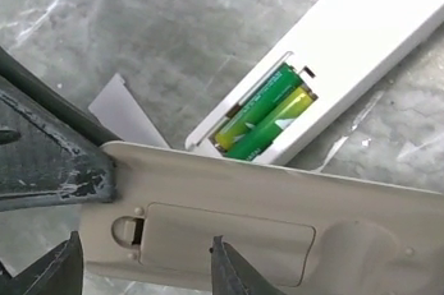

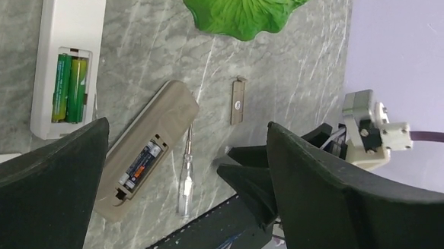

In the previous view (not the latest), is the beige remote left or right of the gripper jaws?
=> Right.
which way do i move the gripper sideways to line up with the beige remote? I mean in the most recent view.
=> Left.
